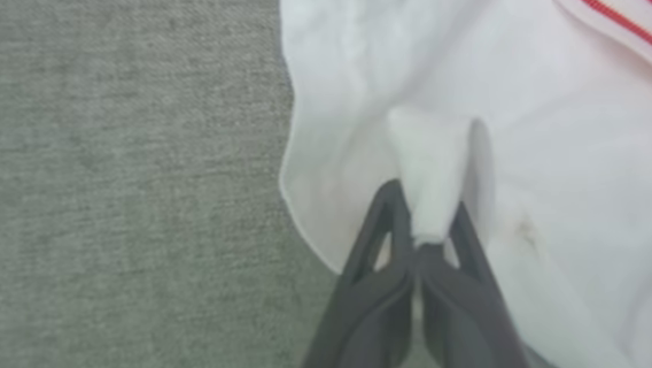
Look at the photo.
> Range to pixel (266, 299) in centimetres? Just the number.
12.8
> distance from camera to pixel (590, 338) in centimetres? Just the number.
12.0
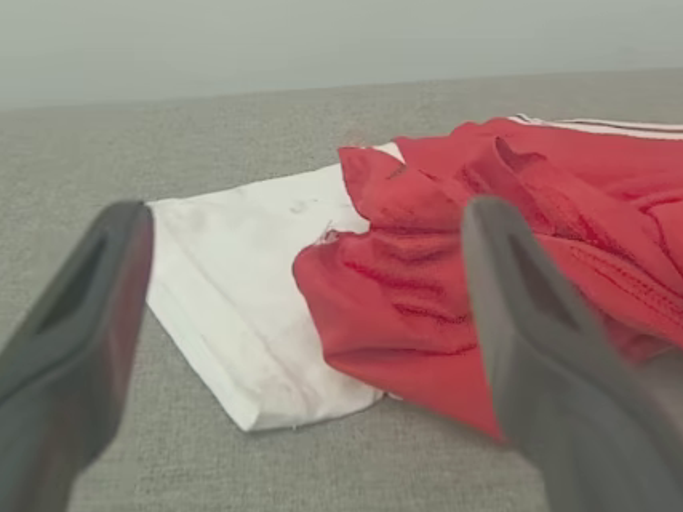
> Range to pixel (114, 381) in centimetres? Just the number.
8.7
> distance from camera to pixel (235, 492) in centimetres? Just the number.
23.7
